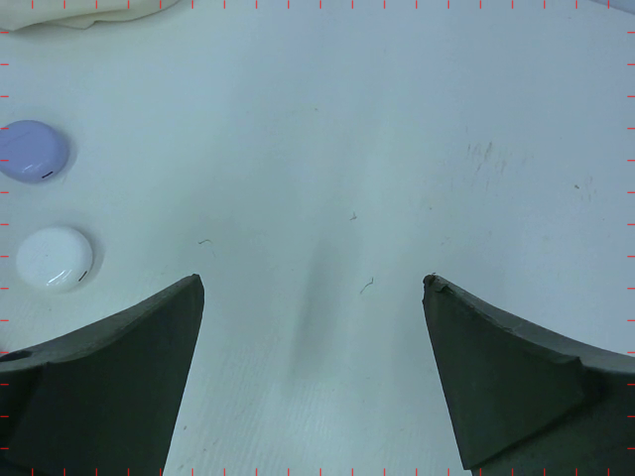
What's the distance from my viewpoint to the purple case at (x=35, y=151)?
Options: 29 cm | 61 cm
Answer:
29 cm
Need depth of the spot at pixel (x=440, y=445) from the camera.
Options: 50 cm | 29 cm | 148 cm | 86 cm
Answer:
29 cm
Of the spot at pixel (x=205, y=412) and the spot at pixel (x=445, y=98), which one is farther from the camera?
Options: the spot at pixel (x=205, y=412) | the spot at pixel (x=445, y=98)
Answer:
the spot at pixel (x=445, y=98)
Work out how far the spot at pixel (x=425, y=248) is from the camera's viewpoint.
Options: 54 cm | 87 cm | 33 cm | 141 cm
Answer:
33 cm
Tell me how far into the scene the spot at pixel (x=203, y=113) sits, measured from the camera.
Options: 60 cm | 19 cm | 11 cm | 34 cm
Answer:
34 cm
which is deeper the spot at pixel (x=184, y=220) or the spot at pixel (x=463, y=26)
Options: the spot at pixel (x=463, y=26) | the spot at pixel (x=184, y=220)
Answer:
the spot at pixel (x=463, y=26)
